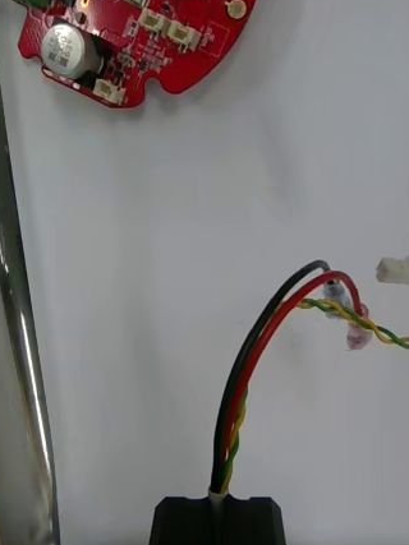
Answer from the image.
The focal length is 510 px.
Query: Tell me how far into the scene the point at (x=96, y=243) sits, measured from the camera. In metres, please. Return JSON.
Result: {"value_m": 0.20}
Query: Tell me how far into the scene the point at (x=398, y=17) sits, measured from the camera. In metres, please. Return JSON.
Result: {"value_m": 0.17}
Query: Tell me how far into the scene the circuit board at (x=182, y=0) sits, measured from the camera. In metres, please. Return JSON.
Result: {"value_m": 0.16}
Query: Tell me how far into the scene the point at (x=97, y=346) sits, measured from the camera. In metres, please. Return JSON.
Result: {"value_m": 0.21}
Query: Tell me how far into the scene the point at (x=390, y=181) sits, measured from the camera. In metres, please. Return JSON.
Result: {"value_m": 0.18}
Query: Tell me how far into the scene the point at (x=324, y=52) sits, measured from the camera. In metres, please. Return JSON.
Result: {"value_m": 0.17}
